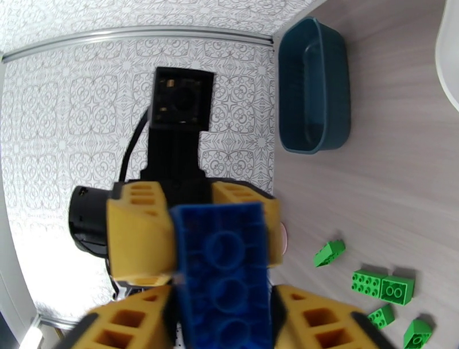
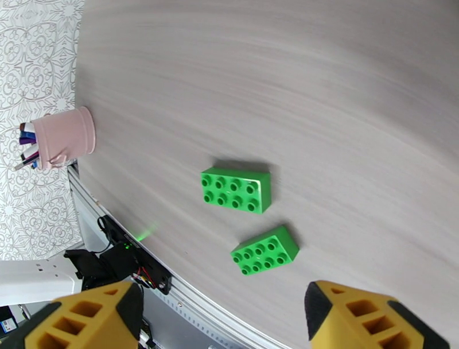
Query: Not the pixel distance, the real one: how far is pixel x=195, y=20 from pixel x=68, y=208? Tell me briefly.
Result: Approximately 0.632 metres.
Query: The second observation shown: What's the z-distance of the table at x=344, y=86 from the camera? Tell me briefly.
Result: 0.147 metres or so.
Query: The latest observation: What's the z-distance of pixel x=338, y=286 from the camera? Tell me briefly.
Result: Looks like 0.079 metres.
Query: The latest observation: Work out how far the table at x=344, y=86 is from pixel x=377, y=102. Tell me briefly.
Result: Roughly 0.026 metres.
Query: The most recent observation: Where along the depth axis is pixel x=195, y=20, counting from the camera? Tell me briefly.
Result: About 0.194 metres.
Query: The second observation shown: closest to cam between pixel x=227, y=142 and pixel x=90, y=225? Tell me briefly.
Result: Looks like pixel x=227, y=142.
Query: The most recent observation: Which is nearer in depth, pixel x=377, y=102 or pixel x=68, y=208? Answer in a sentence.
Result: The nearer one is pixel x=377, y=102.
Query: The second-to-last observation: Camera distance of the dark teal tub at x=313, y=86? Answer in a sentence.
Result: I'd say 0.442 metres.
